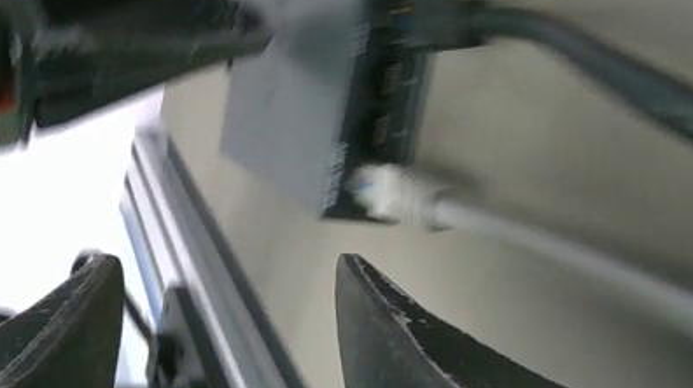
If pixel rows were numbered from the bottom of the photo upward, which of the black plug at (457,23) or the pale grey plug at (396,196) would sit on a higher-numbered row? the black plug
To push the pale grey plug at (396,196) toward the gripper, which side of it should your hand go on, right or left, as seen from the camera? right
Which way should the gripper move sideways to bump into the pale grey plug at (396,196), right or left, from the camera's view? right
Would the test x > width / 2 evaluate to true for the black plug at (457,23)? yes
